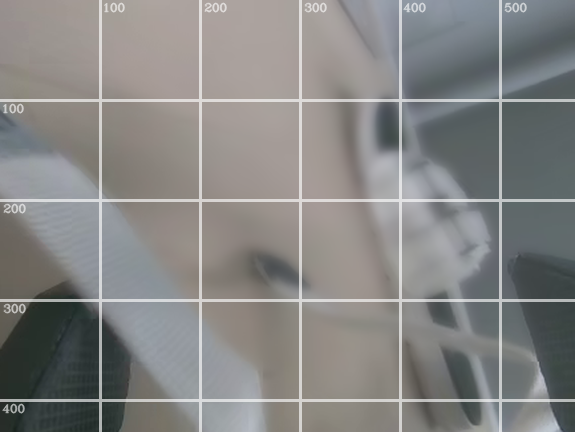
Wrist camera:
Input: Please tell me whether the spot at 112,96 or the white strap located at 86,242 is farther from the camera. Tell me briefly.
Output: The spot at 112,96 is further away.
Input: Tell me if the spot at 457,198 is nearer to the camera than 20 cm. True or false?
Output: False.
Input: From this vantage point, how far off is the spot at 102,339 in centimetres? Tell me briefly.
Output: The depth is 7.4 cm.
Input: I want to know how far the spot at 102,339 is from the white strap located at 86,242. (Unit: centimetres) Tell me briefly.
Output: Roughly 1.4 cm in a straight line.
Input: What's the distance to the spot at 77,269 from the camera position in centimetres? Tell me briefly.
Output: About 7.4 cm from the camera.
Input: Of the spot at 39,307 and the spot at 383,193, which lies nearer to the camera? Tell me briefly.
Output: Looks like the spot at 39,307.
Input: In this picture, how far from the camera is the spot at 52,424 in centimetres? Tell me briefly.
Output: Its depth is about 6.2 cm.
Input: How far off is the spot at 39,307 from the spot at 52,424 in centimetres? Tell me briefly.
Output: About 1.7 cm, straight-line.
